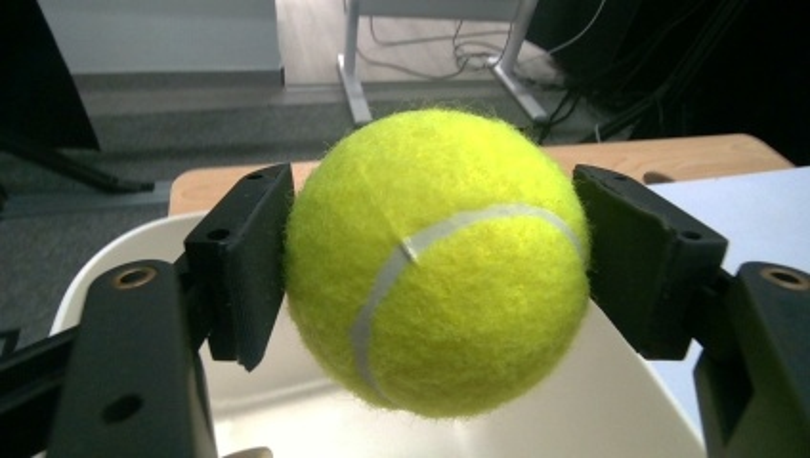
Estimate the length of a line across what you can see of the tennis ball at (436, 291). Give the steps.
Actual span ≈ 5.4 cm
Opposite edges: (436, 109), (436, 416)
Span in the image = 416 - 109 = 307 px
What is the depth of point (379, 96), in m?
1.758
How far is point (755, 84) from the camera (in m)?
1.249
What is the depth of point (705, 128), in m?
1.407
